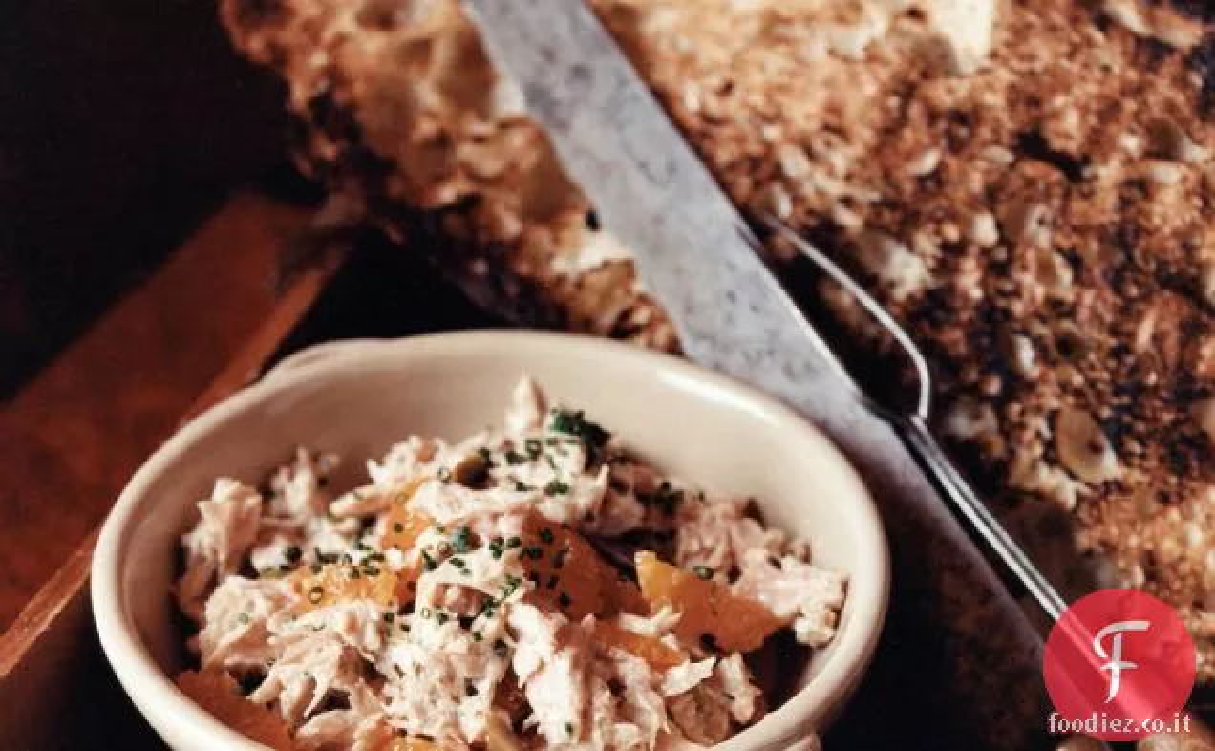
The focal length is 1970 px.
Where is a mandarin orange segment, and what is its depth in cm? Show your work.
Location: (705, 606)
Edges: (637, 570), (765, 639)
Size in pixels = sqrt((765 - 637)^2 + (639 - 570)^2) = 145 px
True size: about 2.2 cm
Depth = focal length * true size / size in pixels = 1970 * 2.2 / 145 = 29.9 cm
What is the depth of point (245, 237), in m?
0.406
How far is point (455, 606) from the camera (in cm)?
28.5
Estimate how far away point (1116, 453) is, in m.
0.324
